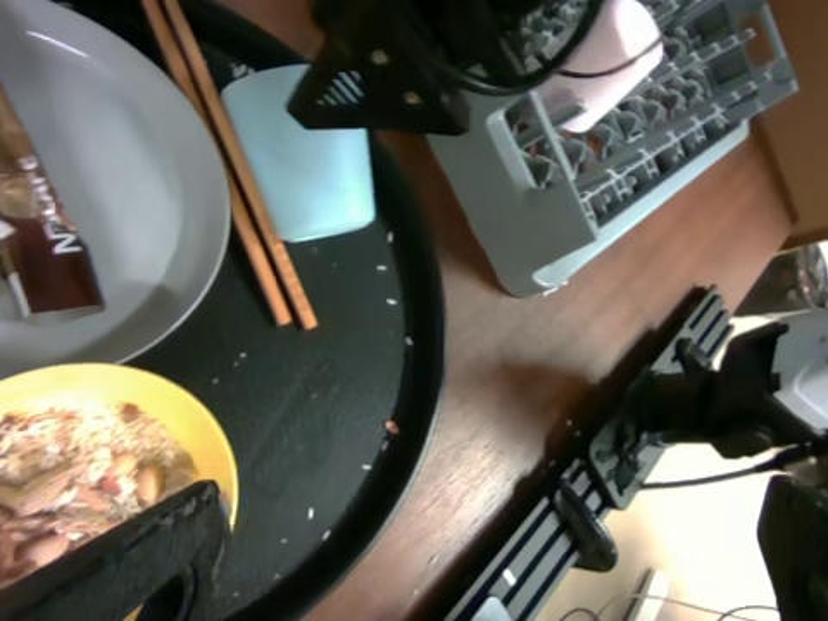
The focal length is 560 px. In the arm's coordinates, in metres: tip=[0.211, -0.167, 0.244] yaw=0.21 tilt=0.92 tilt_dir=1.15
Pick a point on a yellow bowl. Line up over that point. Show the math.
Yellow bowl: at (49, 501)
Spot straight below the gripper: (204, 467)
Gap right in the picture ≈ -0.057 m
Gap up in the picture ≈ -0.014 m
Picture right, in the arm's axes = (cos(yaw), sin(yaw)) = (cos(0.21), sin(0.21)) = (0.978, 0.208)
Picture up, in the arm's axes = (-sin(yaw), cos(yaw)) = (-0.208, 0.978)
Move = gap right × picture right + gap up × picture up = -0.057 × (0.978, 0.208) + (-0.014) × (-0.208, 0.978) = (-0.053, -0.026) m
Goal = tip + move = (0.211, -0.167) + (-0.053, -0.026) = (0.158, -0.193) m
Length of the move = √((-0.053)² + (-0.026)²) = 0.059 m
Lined up already (within 0.02 m)? 0.059 ≥ 0.02, so no
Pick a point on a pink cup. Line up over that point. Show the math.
Pink cup: at (609, 42)
Spot straight below the gripper: (204, 467)
Gap right in the picture ≈ 0.210 m
Gap up in the picture ≈ 0.295 m
Picture right, in the arm's axes = (cos(yaw), sin(yaw)) = (cos(0.21), sin(0.21)) = (0.978, 0.208)
Picture up, in the arm's axes = (-sin(yaw), cos(yaw)) = (-0.208, 0.978)
Move = gap right × picture right + gap up × picture up = 0.210 × (0.978, 0.208) + 0.295 × (-0.208, 0.978) = (0.144, 0.332) m
Goal = tip + move = (0.211, -0.167) + (0.144, 0.332) = (0.355, 0.165) m
Length of the move = √(0.144² + 0.332²) = 0.362 m
Lined up already (within 0.02 m)? 0.362 ≥ 0.02, so no
